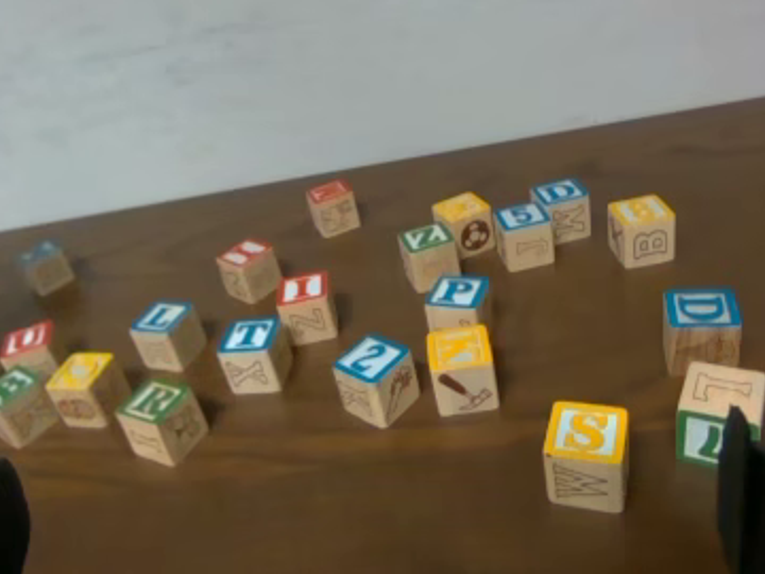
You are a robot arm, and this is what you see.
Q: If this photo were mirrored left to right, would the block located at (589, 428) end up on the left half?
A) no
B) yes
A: B)
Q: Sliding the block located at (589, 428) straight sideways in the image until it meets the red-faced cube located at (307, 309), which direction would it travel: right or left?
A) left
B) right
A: A)
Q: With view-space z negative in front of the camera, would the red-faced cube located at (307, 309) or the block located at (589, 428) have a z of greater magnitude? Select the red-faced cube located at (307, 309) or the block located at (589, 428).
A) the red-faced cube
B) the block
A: A)
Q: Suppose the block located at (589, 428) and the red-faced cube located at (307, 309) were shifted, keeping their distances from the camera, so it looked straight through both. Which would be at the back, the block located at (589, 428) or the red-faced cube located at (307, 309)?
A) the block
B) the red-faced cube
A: B)
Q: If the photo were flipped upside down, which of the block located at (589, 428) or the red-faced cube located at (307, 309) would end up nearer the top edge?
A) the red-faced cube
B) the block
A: B)
